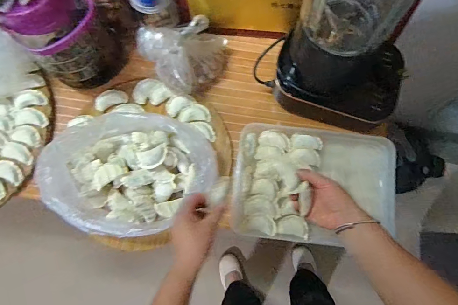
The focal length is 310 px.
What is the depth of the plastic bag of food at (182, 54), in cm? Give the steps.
Opposite edges: (136, 43), (227, 43)
Real size ≈ 19.3 cm
Size in pixels = 227 − 136 = 91 px
Depth = focal length × real size ÷ size in pixels = 310 × 19.3 ÷ 91 = 65.7 cm
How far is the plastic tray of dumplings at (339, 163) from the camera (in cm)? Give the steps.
Opposite edges: (232, 184), (394, 184)
Real size ≈ 32.3 cm
Size in pixels = 394 − 232 = 162 px
Depth = focal length × real size ÷ size in pixels = 310 × 32.3 ÷ 162 = 61.8 cm
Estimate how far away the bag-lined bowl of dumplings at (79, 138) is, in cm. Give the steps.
Opposite edges: (34, 174), (217, 174)
Real size ≈ 35.3 cm
Size in pixels = 217 − 34 = 183 px
Depth = focal length × real size ÷ size in pixels = 310 × 35.3 ÷ 183 = 59.8 cm
